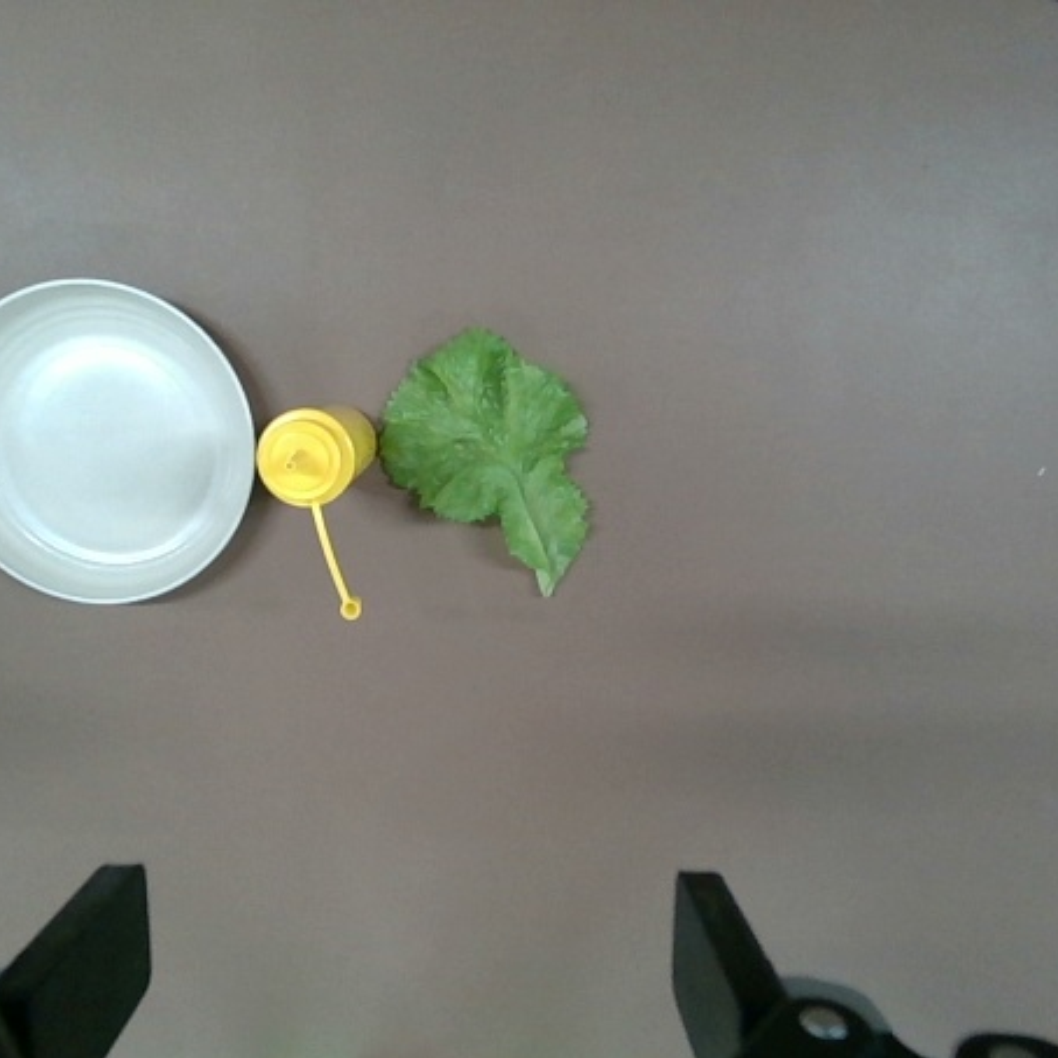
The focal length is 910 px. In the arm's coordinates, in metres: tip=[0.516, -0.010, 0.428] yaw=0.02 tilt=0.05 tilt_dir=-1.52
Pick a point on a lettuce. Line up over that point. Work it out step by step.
Lettuce: at (485, 443)
Where the gripper would land: (454, 541)
Offset right in the image ~ 0.021 m
Offset up in the image ~ 0.064 m
Image right, in the arm's axes = (cos(yaw), sin(yaw)) = (cos(0.02), sin(0.02)) = (1.000, 0.020)
Image up, in the arm's axes = (-sin(yaw), cos(yaw)) = (-0.020, 1.000)
Move = offset right * image right + offset up * image up = 0.021 * (1.000, 0.020) + 0.064 * (-0.020, 1.000) = (0.020, 0.064) m
Target = tip + move = (0.516, -0.010) + (0.020, 0.064) = (0.536, 0.054) m
Distance to move = sqrt(0.020**2 + 0.064**2) = 0.067 m
Lined up already (within 0.02 m)? 0.067 >= 0.02, so no
